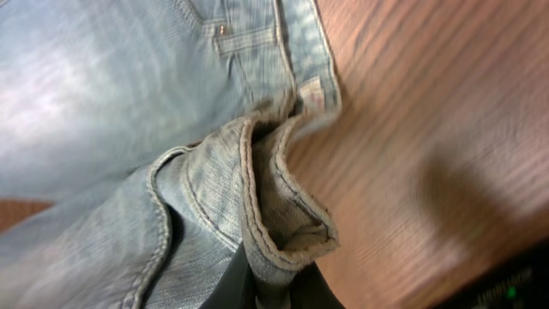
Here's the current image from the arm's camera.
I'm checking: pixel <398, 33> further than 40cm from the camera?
No
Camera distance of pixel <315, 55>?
It's roughly 21.4cm from the lens.
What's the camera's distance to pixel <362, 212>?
The camera is 24.5cm from pixel <362, 212>.
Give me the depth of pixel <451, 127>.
Looks like 20.2cm.
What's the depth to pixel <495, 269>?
Pixel <495, 269> sits about 20.2cm away.
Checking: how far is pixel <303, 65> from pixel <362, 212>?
Roughly 13.6cm in a straight line.
